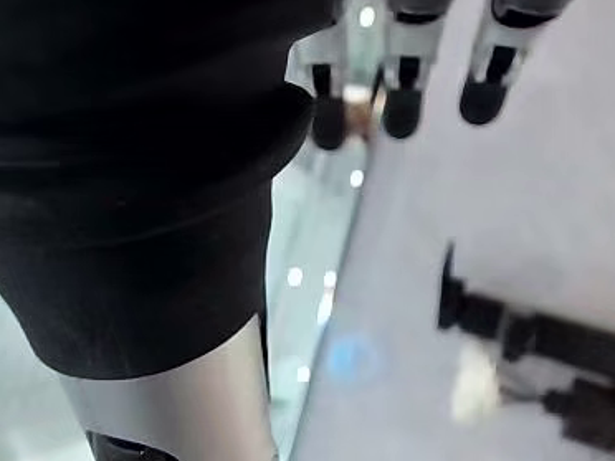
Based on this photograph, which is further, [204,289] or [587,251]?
[587,251]

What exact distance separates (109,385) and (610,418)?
0.437 m

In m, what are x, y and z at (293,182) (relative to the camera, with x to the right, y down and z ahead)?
(-0.018, -0.057, 0.593)

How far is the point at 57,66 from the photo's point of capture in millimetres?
44

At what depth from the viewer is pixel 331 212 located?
22.66 inches

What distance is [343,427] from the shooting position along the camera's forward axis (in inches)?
21.84

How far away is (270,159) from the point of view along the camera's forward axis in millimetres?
60

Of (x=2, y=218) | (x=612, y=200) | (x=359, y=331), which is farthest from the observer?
(x=359, y=331)

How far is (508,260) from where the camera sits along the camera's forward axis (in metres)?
0.496

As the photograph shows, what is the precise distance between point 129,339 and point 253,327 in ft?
0.072

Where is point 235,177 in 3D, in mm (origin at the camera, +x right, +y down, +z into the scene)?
(-8, -6, 56)

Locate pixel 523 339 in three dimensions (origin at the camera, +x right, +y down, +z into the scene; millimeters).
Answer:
(175, 89, 402)

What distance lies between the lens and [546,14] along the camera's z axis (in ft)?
0.374

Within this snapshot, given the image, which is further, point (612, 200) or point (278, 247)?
point (278, 247)

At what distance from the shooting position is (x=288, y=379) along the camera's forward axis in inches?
22.91

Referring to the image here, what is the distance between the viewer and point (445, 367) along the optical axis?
516mm

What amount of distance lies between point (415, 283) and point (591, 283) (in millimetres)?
172

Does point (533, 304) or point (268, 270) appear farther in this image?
point (268, 270)

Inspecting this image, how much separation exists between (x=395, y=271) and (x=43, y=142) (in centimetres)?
51.1

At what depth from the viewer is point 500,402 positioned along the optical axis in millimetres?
410

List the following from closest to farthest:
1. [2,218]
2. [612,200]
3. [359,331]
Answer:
1. [2,218]
2. [612,200]
3. [359,331]

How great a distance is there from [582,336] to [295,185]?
0.338 m

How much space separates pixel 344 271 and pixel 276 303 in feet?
0.292
